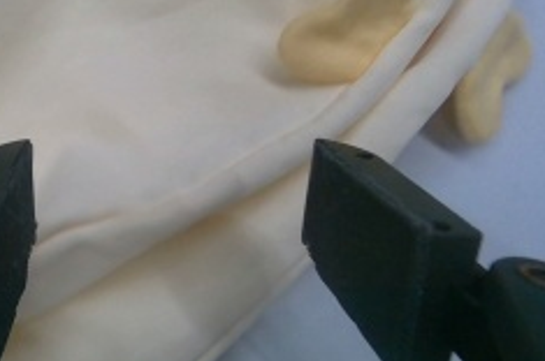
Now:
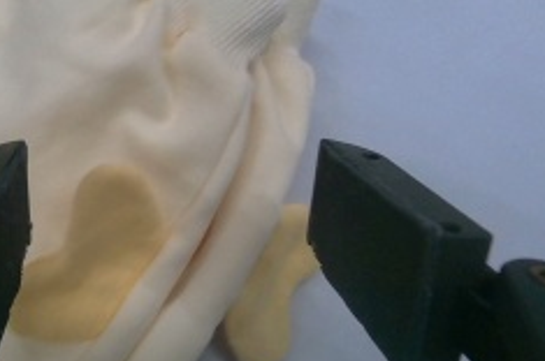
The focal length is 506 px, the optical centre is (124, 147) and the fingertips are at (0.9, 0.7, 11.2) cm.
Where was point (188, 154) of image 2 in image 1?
out of view
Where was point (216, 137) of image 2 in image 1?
out of view
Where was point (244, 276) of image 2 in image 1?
[478, 54]
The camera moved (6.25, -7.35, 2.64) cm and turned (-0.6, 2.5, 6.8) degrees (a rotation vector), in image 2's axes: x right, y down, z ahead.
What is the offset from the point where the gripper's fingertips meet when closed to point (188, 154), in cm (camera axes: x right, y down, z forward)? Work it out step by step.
Same point in image 1: out of view, so can't triangulate
Depth ≈ 12.8 cm
Right of the camera = (x - centre x) × depth / focal length = (188 - 124) × 12.8 / 506 = 1.6 cm
Down from the camera = (y - centre y) × depth / focal length = (154 - 147) × 12.8 / 506 = 0.2 cm
Offset = (right, down, depth) - fingertips = (1.6, 0.2, 12.8) - (0.9, 0.7, 11.2) = (0.7, -0.5, 1.6) cm
Between the fingers? no
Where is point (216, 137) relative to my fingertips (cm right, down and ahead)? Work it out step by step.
Same point in image 1: out of view, so can't triangulate
Depth ≈ 12.9 cm
Right of the camera = (x - centre x) × depth / focal length = (216 - 124) × 12.9 / 506 = 2.3 cm
Down from the camera = (y - centre y) × depth / focal length = (137 - 147) × 12.9 / 506 = -0.3 cm
Offset = (right, down, depth) - fingertips = (2.3, -0.3, 12.9) - (0.9, 0.7, 11.2) = (1.4, -1.0, 1.7) cm
Between the fingers? no
